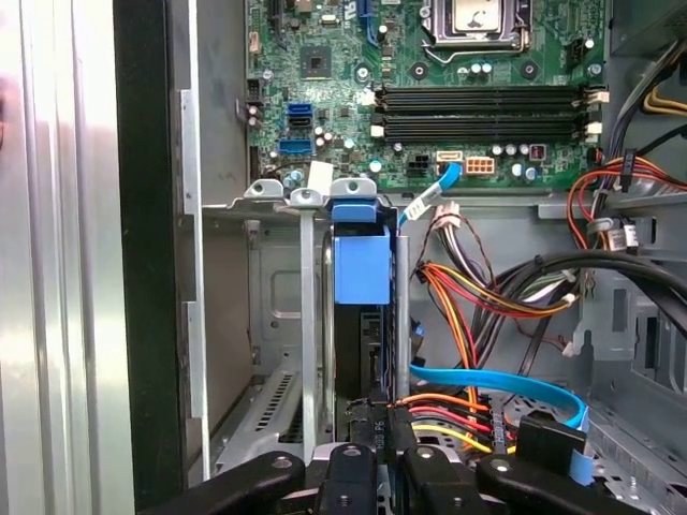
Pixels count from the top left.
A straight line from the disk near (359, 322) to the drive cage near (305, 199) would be 0.05 meters long.
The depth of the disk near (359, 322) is 0.17 meters.
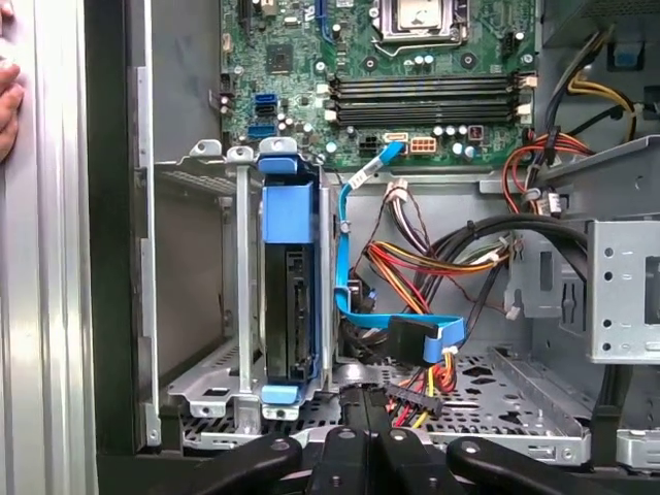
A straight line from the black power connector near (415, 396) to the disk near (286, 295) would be 0.07 meters long.
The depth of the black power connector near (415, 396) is 0.17 meters.
